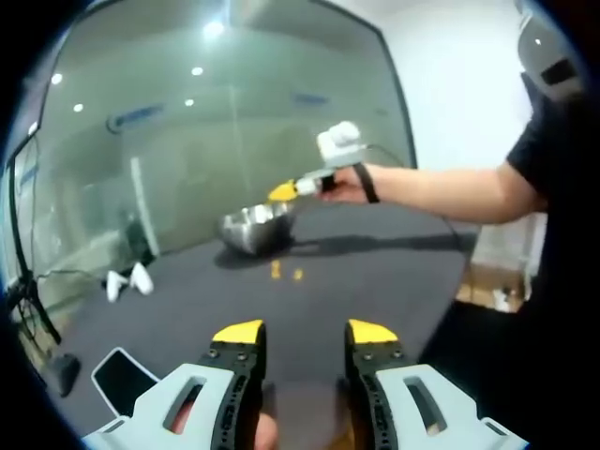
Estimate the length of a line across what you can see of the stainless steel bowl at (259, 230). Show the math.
Real size ≈ 16.1 cm
Edge pixels: (222, 239), (293, 221)
Apparent size = √((293 - 222)² + (239 - 221)²) = 73 px
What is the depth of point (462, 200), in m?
0.24
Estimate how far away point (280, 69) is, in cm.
72.1
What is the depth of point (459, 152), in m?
1.14
